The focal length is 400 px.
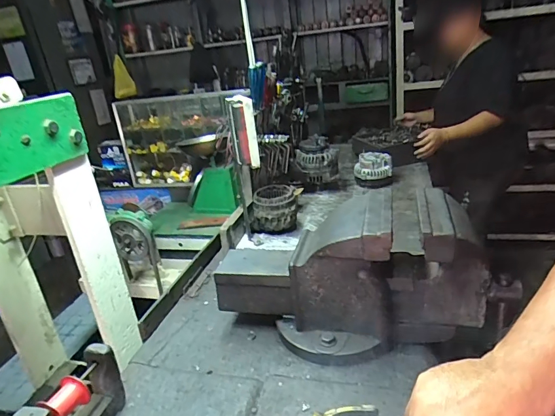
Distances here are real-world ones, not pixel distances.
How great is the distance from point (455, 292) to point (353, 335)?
20.5 centimetres

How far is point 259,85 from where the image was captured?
1223 mm

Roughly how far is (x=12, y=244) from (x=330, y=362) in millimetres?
839

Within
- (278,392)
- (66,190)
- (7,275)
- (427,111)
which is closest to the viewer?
(278,392)

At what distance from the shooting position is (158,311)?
36.69 inches

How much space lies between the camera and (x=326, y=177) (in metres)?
1.50

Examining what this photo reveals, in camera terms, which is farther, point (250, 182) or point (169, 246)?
point (169, 246)

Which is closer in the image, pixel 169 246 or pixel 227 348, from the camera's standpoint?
pixel 227 348

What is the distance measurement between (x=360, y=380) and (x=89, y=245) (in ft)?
2.07

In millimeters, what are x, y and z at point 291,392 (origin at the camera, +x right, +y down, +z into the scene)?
(25, 329, 713)

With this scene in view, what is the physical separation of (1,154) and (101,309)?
0.42 meters

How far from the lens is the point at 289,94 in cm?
157.8

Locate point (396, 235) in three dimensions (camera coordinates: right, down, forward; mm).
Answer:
(348, 79, 1167)

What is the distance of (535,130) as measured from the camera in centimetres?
233.3

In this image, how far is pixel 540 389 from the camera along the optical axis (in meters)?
0.33

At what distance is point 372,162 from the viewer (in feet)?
4.94

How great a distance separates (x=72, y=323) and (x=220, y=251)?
3.053 ft

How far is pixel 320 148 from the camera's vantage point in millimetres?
1474

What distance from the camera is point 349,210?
779 millimetres

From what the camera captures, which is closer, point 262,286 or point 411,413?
point 411,413

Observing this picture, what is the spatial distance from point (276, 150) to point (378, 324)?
0.69 metres

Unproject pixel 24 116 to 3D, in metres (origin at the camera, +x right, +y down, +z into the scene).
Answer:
(-0.440, -0.160, 0.696)

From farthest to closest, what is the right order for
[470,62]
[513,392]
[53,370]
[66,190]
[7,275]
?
[470,62], [53,370], [7,275], [66,190], [513,392]
